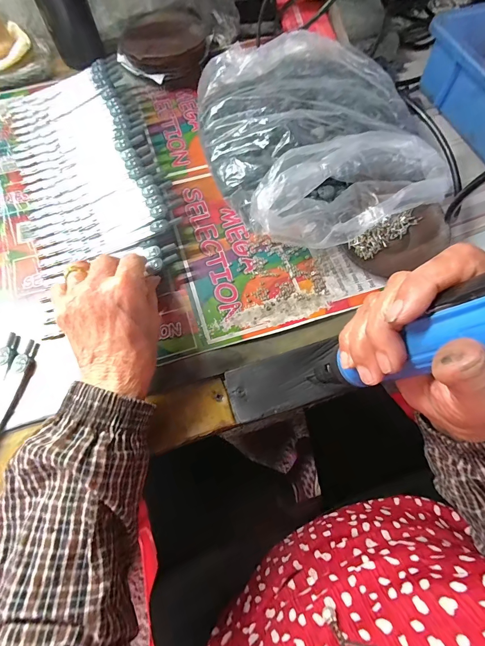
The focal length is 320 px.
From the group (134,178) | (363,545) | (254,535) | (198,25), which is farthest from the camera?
(254,535)

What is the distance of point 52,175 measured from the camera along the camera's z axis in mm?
386

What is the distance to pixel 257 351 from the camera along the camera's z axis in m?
0.32

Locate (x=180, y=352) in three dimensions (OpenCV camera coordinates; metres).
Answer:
(-0.059, 0.028, 0.310)

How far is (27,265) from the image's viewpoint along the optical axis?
1.157 feet

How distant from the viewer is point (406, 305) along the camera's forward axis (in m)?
0.15

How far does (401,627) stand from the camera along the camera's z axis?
207 mm

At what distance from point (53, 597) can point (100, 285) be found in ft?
0.63

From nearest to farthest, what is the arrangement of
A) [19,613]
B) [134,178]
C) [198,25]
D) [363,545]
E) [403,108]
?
[19,613] → [363,545] → [134,178] → [403,108] → [198,25]

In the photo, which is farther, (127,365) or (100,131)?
(100,131)

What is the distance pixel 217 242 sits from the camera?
0.36m

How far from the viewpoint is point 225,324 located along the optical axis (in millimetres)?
323

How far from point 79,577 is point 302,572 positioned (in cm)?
20.5

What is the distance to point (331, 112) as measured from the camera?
35.5 cm

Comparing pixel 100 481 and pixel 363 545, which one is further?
pixel 363 545

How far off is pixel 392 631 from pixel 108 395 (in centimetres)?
24.2

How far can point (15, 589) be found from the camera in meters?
0.19

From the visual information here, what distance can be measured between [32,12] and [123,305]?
1.741ft

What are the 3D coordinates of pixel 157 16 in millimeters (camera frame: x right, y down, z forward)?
(-131, -474, 499)

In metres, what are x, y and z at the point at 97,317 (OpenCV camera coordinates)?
(-0.104, -0.004, 0.232)

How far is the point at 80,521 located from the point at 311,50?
0.49 m

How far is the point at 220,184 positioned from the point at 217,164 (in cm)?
2.3

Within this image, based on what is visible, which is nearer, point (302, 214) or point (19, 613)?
point (19, 613)
